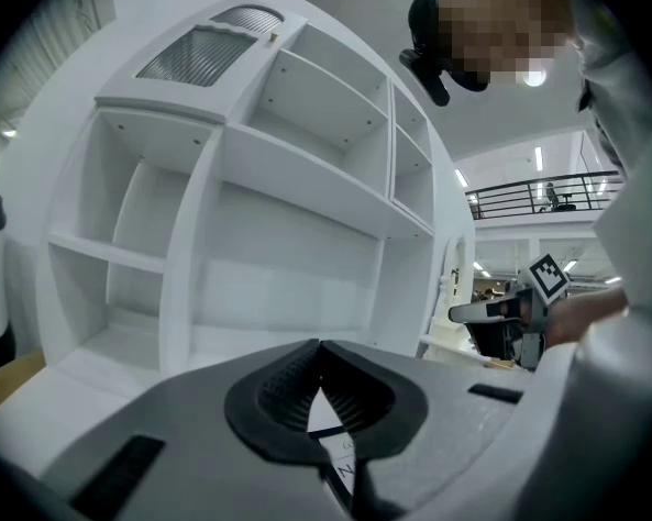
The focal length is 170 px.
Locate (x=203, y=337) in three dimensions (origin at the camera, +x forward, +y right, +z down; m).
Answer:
(0.379, -0.344, 0.220)

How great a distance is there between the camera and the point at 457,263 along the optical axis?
4.666 feet

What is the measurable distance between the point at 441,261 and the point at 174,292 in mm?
1437

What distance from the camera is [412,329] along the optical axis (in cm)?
55.8

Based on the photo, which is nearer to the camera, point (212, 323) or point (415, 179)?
point (212, 323)

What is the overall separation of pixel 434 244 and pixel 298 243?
0.504 m

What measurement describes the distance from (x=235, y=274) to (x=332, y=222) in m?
0.391

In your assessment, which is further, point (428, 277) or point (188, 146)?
point (428, 277)

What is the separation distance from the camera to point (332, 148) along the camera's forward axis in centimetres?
60.0

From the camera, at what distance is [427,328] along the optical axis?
1.039 m

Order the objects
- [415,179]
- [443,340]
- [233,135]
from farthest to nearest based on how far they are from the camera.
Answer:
[443,340], [415,179], [233,135]

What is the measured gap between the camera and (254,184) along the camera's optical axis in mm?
420

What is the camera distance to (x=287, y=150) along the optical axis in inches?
10.58

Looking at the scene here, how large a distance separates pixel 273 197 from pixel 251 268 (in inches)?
9.50

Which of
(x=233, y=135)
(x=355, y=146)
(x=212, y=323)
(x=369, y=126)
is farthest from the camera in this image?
(x=355, y=146)

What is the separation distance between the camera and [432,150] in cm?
59.6

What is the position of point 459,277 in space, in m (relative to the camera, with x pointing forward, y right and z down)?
(1.413, 1.332, 0.168)

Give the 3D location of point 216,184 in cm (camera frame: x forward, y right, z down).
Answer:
(32.2, -25.3, -17.8)

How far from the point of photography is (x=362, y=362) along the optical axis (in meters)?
0.072

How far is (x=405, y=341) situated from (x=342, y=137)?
32.37 inches

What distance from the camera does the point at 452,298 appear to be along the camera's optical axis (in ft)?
4.402

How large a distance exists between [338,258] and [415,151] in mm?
527
